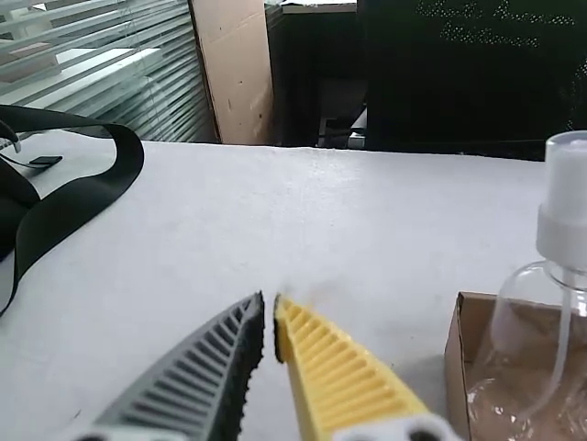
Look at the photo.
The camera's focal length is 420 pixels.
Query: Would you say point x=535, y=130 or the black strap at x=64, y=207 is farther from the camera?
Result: point x=535, y=130
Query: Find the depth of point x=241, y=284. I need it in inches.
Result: 9.9 inches
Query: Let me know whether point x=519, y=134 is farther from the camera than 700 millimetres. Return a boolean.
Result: false
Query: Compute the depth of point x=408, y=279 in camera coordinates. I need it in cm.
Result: 25.5 centimetres
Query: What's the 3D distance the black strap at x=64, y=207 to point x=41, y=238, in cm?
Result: 2.9 centimetres
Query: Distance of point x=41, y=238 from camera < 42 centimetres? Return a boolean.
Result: true
